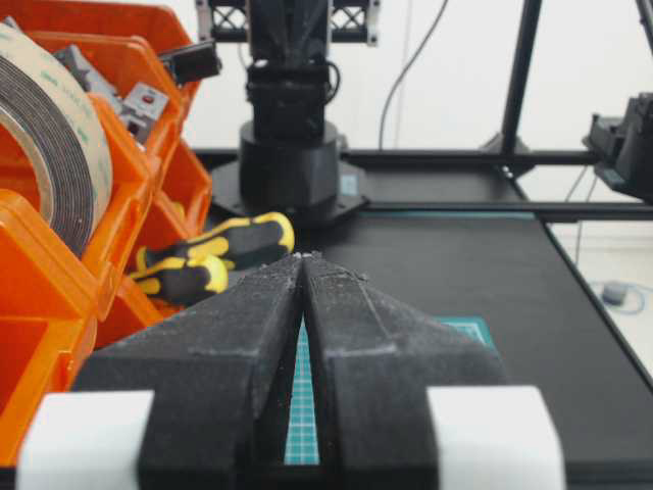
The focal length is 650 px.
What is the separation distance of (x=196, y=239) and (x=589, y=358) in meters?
0.39

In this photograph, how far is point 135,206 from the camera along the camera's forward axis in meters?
0.29

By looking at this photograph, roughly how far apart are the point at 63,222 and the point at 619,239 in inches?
92.50

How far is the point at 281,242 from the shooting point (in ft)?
1.30

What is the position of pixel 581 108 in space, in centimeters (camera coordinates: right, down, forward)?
(74.2, -36.7, 179.6)

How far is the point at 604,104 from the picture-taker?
70.17 inches

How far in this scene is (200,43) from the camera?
42.2 centimetres

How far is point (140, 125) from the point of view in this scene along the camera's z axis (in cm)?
36.4

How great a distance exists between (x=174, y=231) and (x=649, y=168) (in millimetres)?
670

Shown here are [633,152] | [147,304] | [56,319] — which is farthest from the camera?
[633,152]

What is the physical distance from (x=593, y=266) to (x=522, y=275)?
5.297ft

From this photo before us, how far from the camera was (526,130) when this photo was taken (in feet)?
6.03

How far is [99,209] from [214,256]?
13.8 cm

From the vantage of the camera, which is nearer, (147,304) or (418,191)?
(147,304)

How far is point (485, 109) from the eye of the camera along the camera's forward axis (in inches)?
68.94

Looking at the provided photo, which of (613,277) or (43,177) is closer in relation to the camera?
(43,177)

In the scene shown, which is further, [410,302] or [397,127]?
[397,127]

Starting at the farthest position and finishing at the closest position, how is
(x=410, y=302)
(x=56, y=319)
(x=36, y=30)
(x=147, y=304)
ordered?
(x=410, y=302)
(x=36, y=30)
(x=147, y=304)
(x=56, y=319)

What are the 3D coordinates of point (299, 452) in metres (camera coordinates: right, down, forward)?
(-0.011, 0.160, 0.490)

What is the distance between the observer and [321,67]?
2.412ft

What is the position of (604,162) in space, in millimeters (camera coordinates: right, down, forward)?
(410, -110, 911)

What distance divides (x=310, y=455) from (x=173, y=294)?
19.1cm

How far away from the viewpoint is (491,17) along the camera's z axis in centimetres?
162.2
